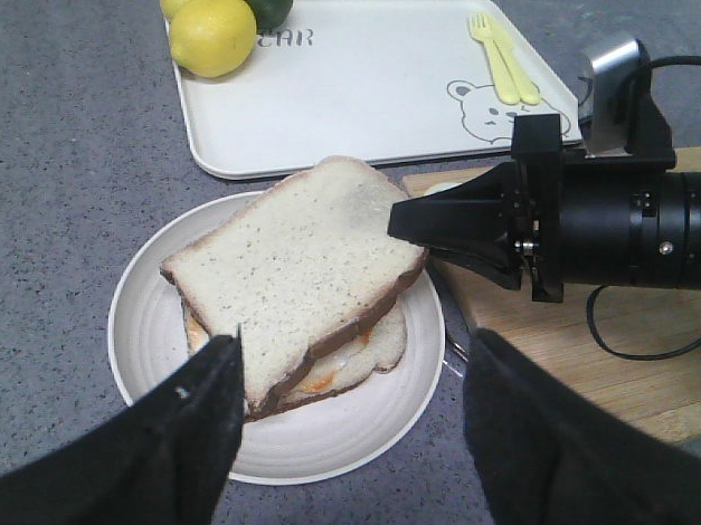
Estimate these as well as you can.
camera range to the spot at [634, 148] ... 27.3 cm.
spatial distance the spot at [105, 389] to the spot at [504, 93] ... 43.9 cm.
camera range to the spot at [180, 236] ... 35.8 cm.
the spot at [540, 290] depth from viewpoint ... 29.0 cm.
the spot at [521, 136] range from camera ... 23.0 cm.
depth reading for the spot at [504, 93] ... 54.0 cm.
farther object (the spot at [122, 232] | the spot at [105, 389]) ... The spot at [122, 232].
